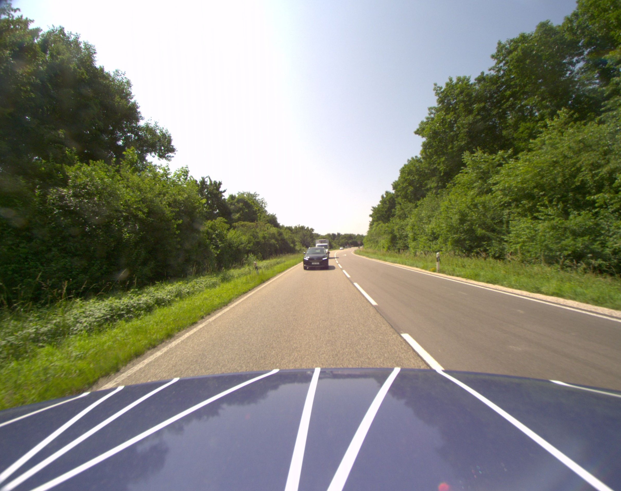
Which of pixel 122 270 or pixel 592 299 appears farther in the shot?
pixel 122 270

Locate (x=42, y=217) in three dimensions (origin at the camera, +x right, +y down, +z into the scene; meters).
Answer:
(-8.35, -0.85, 7.63)

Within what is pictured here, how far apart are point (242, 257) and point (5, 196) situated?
50.6ft

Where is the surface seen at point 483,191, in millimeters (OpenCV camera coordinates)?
(14682, -4548, 19627)

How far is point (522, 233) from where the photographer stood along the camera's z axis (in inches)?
453

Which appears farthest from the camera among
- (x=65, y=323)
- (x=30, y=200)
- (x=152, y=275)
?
(x=152, y=275)

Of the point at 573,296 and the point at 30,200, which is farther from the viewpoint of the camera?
the point at 30,200

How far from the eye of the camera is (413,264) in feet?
55.8

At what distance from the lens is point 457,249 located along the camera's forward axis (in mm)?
17150

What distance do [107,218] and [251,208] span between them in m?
41.0

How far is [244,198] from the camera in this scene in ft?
166

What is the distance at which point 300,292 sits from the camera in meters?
8.95

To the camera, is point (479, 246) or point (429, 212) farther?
point (429, 212)

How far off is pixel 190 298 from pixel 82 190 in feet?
19.7

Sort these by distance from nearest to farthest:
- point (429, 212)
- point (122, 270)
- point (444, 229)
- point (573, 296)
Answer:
point (573, 296), point (122, 270), point (444, 229), point (429, 212)

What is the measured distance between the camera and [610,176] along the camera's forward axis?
9.04m

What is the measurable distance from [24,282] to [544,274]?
16.0m

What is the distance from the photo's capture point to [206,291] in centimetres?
981

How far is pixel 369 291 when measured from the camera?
8715mm

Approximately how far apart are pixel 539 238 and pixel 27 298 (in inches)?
730

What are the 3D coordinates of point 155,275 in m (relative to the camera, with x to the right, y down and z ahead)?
(-7.75, 1.50, 12.03)

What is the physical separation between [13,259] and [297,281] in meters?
9.21

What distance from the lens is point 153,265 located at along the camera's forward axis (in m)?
11.1
